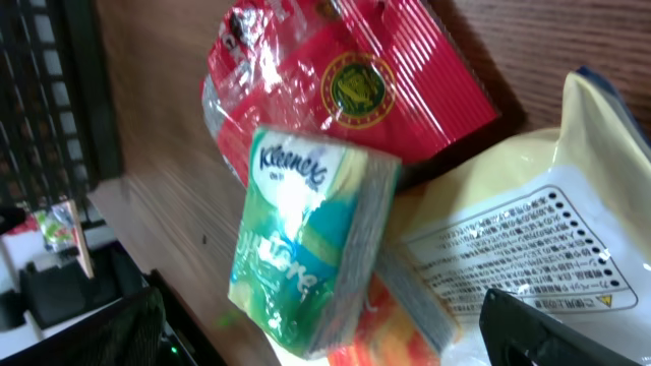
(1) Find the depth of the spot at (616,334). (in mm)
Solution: Roughly 86 millimeters
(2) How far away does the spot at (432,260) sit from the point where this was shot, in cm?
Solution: Roughly 12 centimeters
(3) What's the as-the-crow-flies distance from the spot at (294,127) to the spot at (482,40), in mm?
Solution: Roughly 78 millimeters
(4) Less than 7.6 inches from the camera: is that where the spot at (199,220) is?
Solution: No
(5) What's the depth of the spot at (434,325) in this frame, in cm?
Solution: Roughly 12 centimeters
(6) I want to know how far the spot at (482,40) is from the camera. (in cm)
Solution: Roughly 12 centimeters
